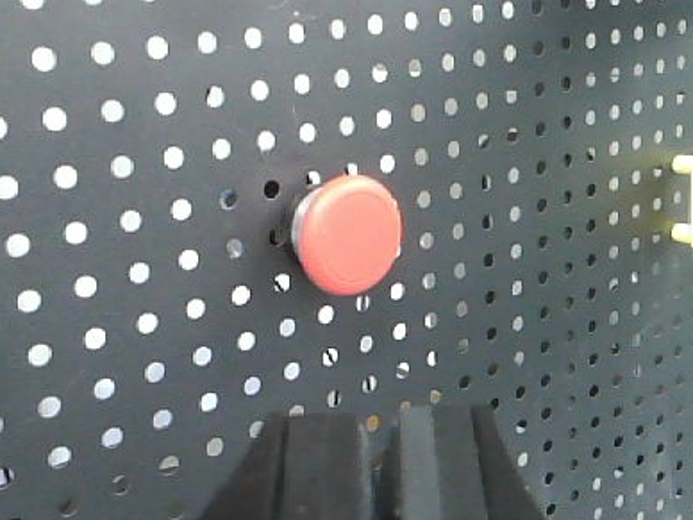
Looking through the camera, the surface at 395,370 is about 332 millimetres away.
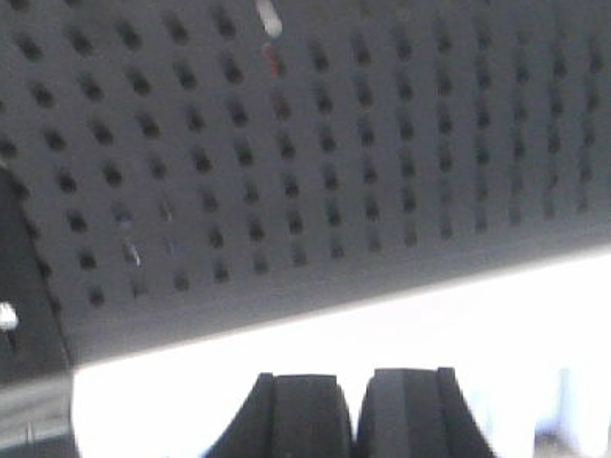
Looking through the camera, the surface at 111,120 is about 276 millimetres away.
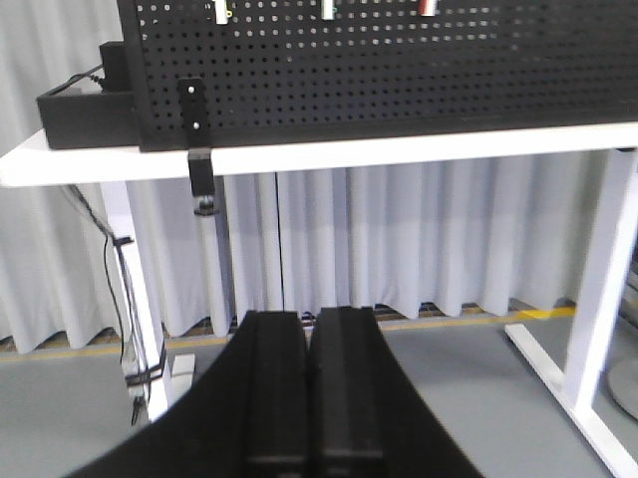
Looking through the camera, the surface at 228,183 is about 1371 millimetres away.
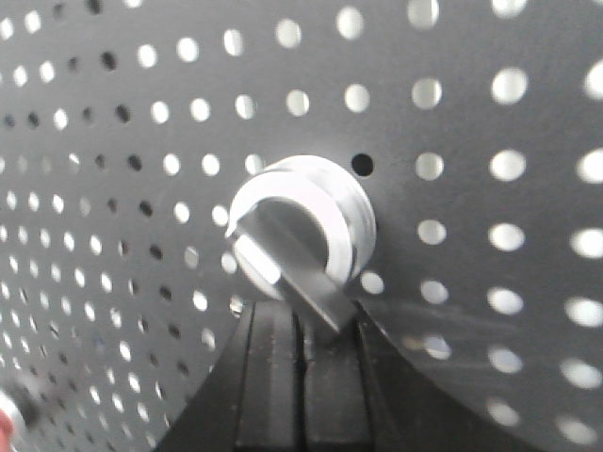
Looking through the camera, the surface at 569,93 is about 95 millimetres away.
